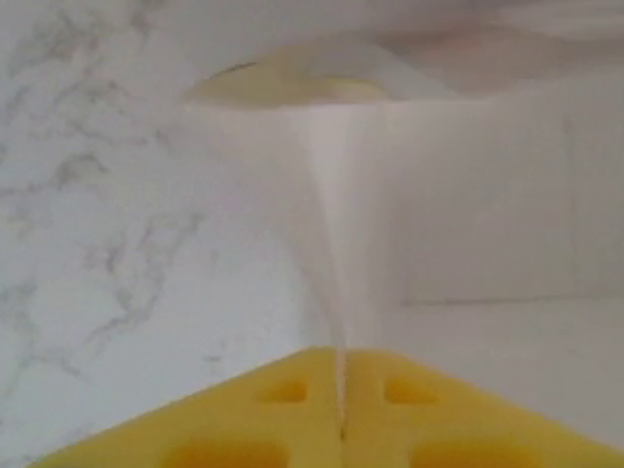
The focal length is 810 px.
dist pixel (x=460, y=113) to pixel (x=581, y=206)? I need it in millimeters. approximately 60 mm
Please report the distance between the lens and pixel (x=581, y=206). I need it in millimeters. approximately 316 mm
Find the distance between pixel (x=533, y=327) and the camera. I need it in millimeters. approximately 332 mm
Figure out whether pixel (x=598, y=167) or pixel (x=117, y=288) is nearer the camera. pixel (x=598, y=167)
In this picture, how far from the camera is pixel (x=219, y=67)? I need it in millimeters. approximately 338 mm
